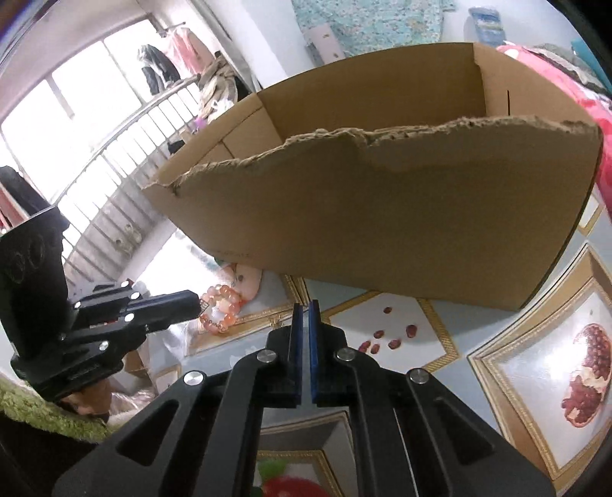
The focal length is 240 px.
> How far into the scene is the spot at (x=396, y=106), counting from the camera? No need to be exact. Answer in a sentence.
The estimated depth of the spot at (x=396, y=106) from the camera is 22 cm.
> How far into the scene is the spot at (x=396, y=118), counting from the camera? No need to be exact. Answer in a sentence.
The estimated depth of the spot at (x=396, y=118) from the camera is 23 cm.
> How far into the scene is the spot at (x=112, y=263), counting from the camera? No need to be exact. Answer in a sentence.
The estimated depth of the spot at (x=112, y=263) from the camera is 176 cm.
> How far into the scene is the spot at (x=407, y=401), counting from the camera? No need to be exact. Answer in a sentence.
The estimated depth of the spot at (x=407, y=401) from the camera is 6 cm.
